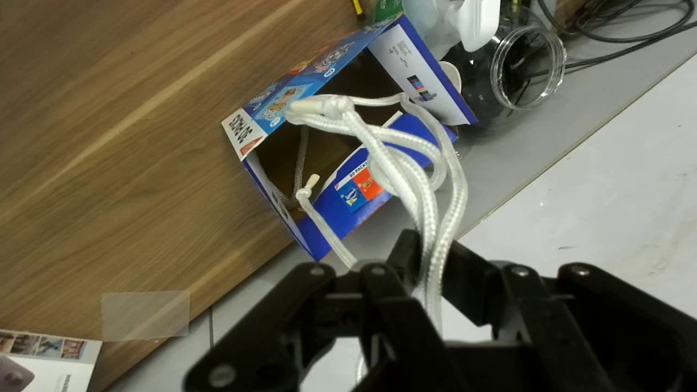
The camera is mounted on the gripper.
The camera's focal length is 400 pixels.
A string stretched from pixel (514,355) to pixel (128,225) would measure 26 in.
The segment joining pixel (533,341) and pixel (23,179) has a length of 28 in.
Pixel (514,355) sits 3 in from the camera.
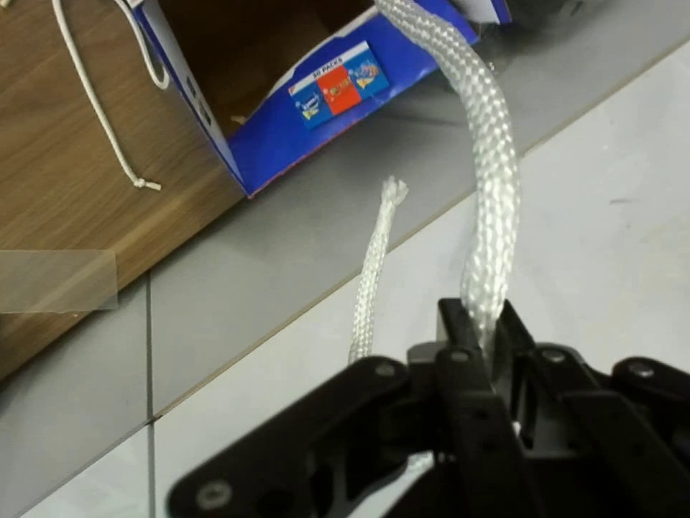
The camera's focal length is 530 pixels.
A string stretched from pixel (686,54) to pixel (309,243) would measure 17 in.
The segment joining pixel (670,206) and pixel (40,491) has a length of 26 in.
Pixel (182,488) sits 3 in from the camera.
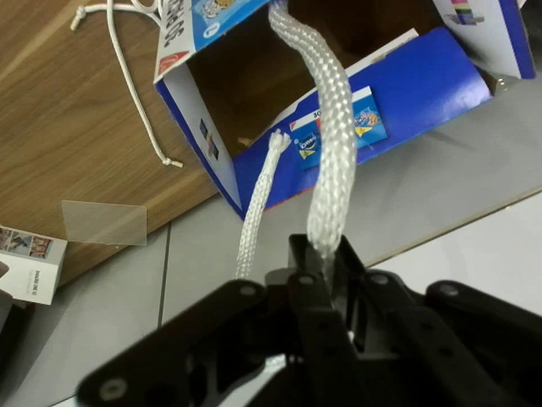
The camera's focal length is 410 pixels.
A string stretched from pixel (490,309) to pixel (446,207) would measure 15 in.
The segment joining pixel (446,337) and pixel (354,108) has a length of 12 in.
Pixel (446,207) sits 18 in from the camera.
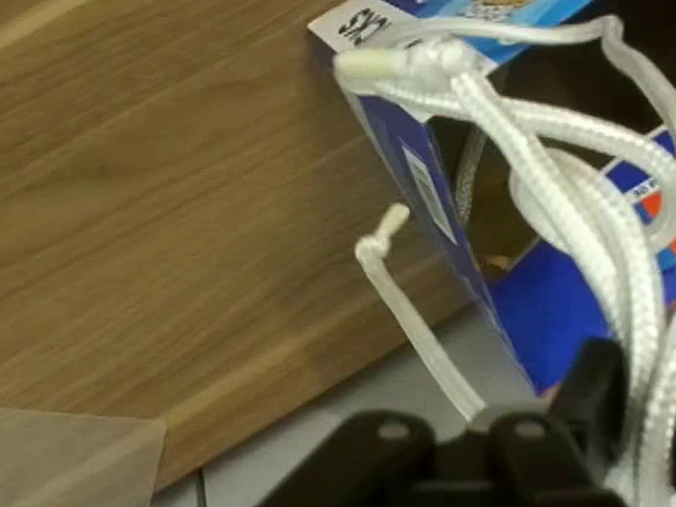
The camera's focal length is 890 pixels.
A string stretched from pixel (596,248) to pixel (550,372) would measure 11 in.
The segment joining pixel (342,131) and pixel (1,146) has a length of 8 in.
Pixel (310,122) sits 24 in from the camera.
